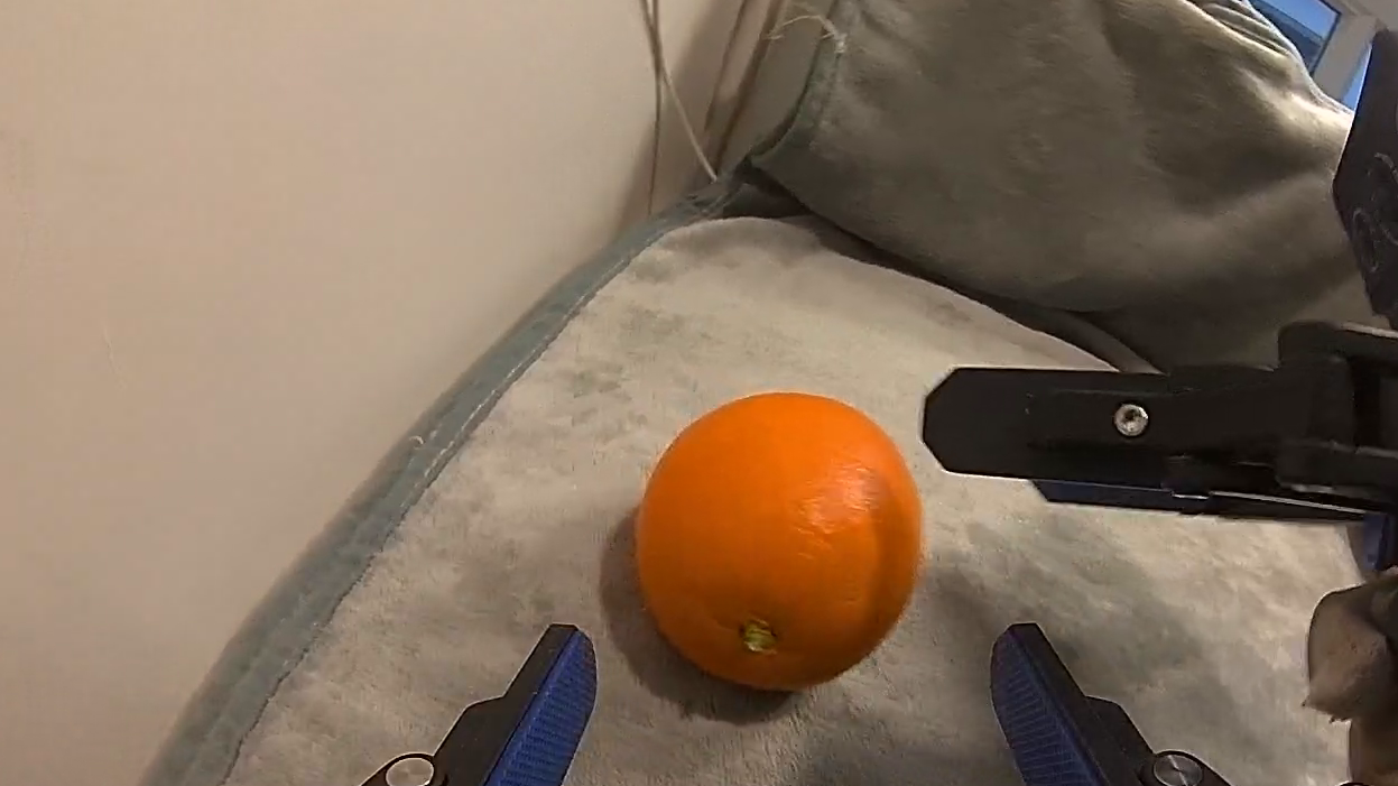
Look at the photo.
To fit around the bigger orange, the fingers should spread 59mm.
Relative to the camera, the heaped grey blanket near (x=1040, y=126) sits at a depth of 294mm.
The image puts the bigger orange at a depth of 127mm.
